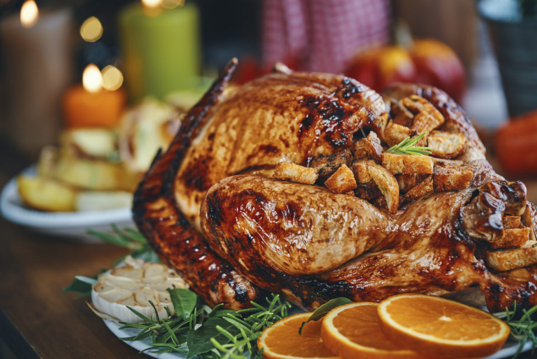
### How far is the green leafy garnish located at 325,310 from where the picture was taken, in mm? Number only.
530

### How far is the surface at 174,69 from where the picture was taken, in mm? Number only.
1054

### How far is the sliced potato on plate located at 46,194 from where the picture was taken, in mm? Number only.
743

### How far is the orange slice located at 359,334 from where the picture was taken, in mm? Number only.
506

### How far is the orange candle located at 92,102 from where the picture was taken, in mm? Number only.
955

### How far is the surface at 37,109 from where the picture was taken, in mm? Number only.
980

